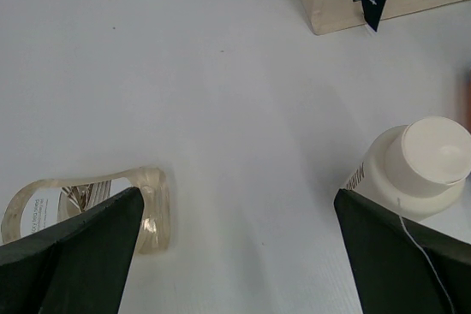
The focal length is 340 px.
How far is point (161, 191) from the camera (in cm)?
34.5
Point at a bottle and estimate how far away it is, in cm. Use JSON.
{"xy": [414, 168], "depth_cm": 20.5}
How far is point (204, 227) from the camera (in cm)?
35.3
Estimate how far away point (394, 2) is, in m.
0.426
